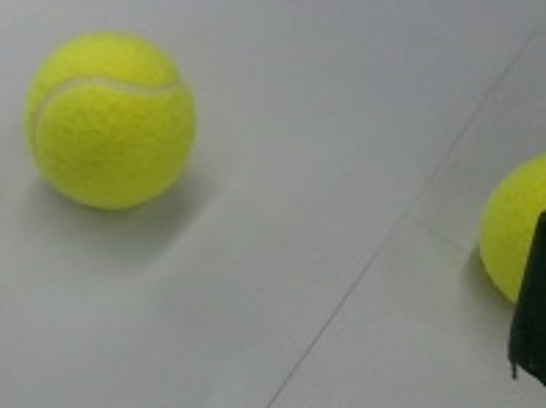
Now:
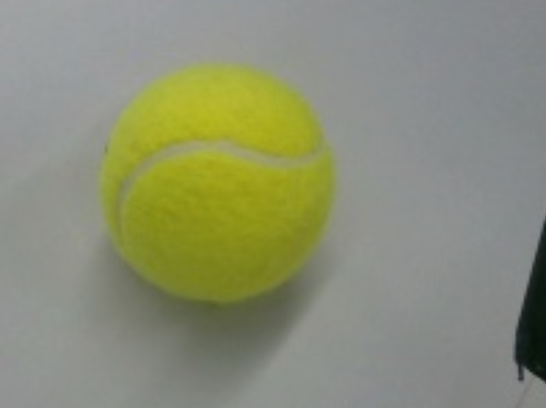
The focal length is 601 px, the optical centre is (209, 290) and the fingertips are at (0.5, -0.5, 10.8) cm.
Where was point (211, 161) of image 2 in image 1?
[90, 90]
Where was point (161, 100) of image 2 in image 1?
[58, 55]
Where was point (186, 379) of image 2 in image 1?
[105, 279]
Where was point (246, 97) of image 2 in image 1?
[117, 49]
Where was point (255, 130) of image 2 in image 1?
[121, 69]
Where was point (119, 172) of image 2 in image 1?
[32, 107]
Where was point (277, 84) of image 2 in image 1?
[143, 43]
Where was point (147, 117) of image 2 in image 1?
[48, 66]
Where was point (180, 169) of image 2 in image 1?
[70, 97]
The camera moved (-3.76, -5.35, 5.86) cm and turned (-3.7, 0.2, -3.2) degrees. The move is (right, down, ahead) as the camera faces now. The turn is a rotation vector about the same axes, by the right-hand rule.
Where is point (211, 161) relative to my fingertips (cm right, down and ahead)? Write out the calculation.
Match in image 1: (90, 90)
Lens distortion: small
Corrected for the turn = (90, 90) rotated by (3.7, -0.2, 3.2) degrees = (98, 39)
Parallax in y = 39 - 161 = -122 px
Pixels from centre = 39 - 290 = -251 px
Depth = (focal length * move down - pixels from centre * move ahead) / parallax = (601 * (-5.35) - (-251) * 5.86) / (-122) = (-3215.35 - (-1470.86)) / (-122) = -1744.49 / (-122) = 14.3 cm
Right of the camera = (x - centre x) * depth / focal length = (211 - 209) * 14.3 / 601 = 0.0 cm
Down from the camera = (y - centre y) * depth / focal length = (161 - 290) * 14.3 / 601 = -3.1 cm
Offset = (right, down, depth) - fingertips = (0.0, -3.1, 14.3) - (0.5, -0.5, 10.8) = (-0.5, -2.6, 3.5) cm
Is that point where the fingertips would close? no
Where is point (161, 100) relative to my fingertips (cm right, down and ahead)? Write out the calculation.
Match in image 1: (58, 55)
Lens distortion: small
Corrected for the turn = (58, 55) rotated by (3.7, -0.2, 3.2) degrees = (66, 0)
Parallax in y = 0 - 100 = -100 px
Pixels from centre = 0 - 290 = -290 px
Depth = (focal length * move down - pixels from centre * move ahead) / parallax = (601 * (-5.35) - (-290) * 5.86) / (-100) = (-3215.35 - (-1699.4)) / (-100) = -1515.95 / (-100) = 15.2 cm
Right of the camera = (x - centre x) * depth / focal length = (161 - 209) * 15.2 / 601 = -1.2 cm
Down from the camera = (y - centre y) * depth / focal length = (100 - 290) * 15.2 / 601 = -4.8 cm
Offset = (right, down, depth) - fingertips = (-1.2, -4.8, 15.2) - (0.5, -0.5, 10.8) = (-1.7, -4.3, 4.4) cm
Is that point where the fingertips would close? no
